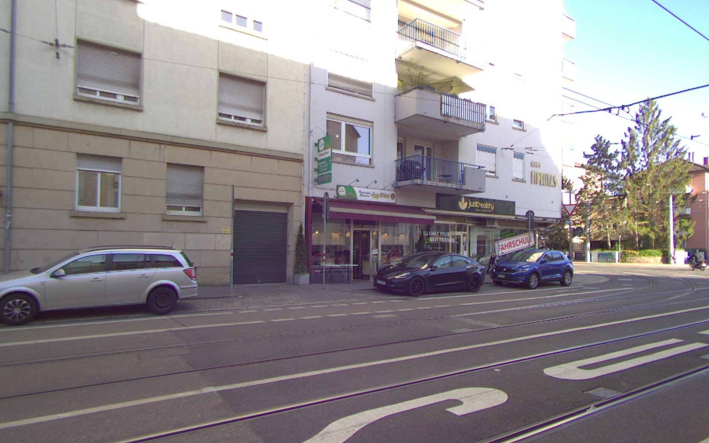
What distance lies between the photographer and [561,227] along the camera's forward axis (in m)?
61.5

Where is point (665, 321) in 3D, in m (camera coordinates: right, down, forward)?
(6.34, 1.96, 8.70)

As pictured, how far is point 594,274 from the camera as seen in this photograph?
22991 mm

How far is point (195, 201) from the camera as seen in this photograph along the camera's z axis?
14.0m

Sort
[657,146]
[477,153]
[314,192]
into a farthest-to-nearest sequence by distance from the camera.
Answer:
[657,146] > [477,153] > [314,192]

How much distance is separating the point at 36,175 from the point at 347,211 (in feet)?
32.5

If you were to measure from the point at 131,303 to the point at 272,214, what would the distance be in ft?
21.6

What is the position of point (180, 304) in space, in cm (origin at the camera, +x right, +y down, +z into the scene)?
(-435, 200, 1021)

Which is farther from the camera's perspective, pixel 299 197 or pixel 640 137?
pixel 640 137

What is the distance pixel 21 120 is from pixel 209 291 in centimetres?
678

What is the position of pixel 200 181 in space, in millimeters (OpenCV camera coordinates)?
(-5251, -1283, 14006)

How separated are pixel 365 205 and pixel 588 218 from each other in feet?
168

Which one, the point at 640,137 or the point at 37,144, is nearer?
the point at 37,144

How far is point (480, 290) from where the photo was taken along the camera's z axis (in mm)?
14889

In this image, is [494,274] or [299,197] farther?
[494,274]

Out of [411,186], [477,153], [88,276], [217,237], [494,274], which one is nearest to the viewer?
[88,276]

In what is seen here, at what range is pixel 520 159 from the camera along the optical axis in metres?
24.0

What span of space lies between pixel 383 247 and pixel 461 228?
447 cm

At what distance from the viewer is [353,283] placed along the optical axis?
50.3 feet

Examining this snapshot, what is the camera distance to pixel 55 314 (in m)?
8.61

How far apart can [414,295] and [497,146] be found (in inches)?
506

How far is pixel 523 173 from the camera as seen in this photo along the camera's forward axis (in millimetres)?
24006

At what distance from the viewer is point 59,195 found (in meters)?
11.6
